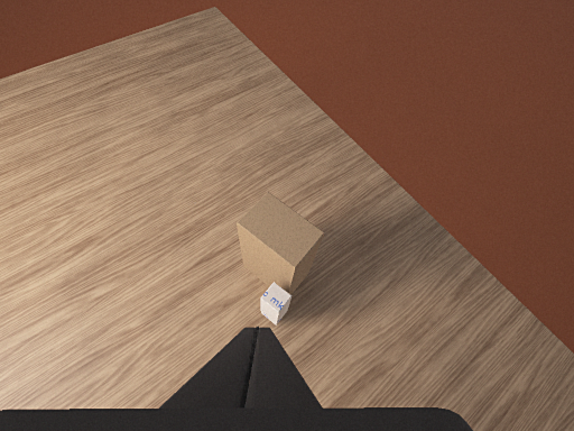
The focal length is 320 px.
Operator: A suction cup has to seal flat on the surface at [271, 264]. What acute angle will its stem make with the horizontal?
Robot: 0°
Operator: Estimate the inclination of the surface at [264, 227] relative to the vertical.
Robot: 90°
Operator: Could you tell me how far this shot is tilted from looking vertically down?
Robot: 28°
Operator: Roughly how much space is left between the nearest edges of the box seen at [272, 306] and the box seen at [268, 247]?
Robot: 0.7 centimetres
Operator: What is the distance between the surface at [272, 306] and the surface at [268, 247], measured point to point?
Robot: 5.7 centimetres
